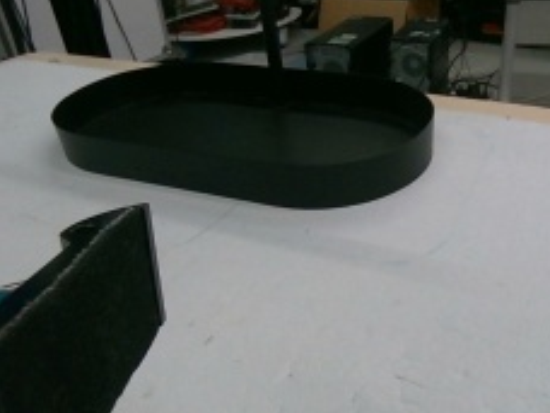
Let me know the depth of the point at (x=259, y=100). 46.6 cm, roughly.
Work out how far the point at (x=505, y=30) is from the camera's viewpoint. 167.0 cm, roughly.
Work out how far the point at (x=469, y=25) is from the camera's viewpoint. I'd estimate 257.9 cm.
